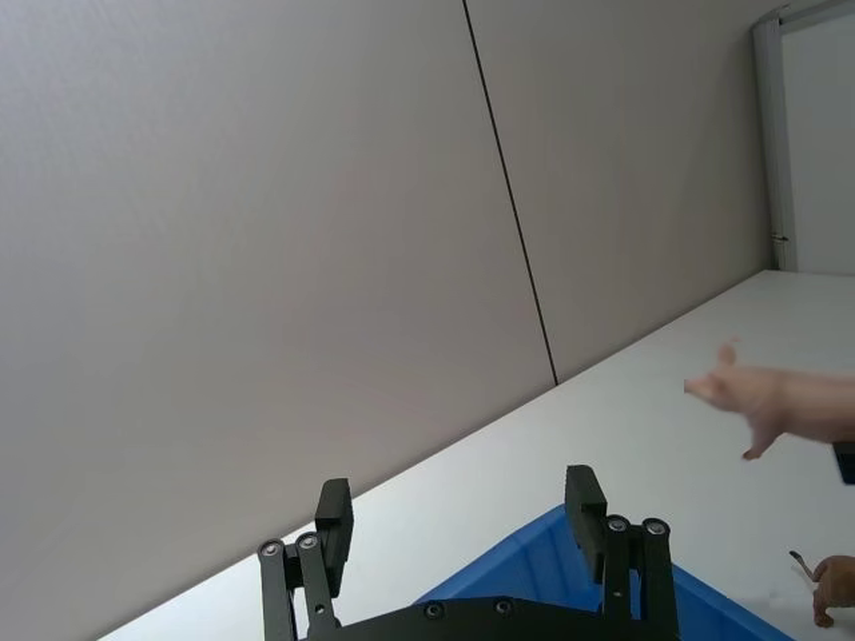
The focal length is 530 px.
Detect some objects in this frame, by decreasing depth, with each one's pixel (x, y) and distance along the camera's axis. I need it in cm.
whiteboard: [806, 78], 69.2 cm
blue plastic bin: [541, 561], 35.3 cm

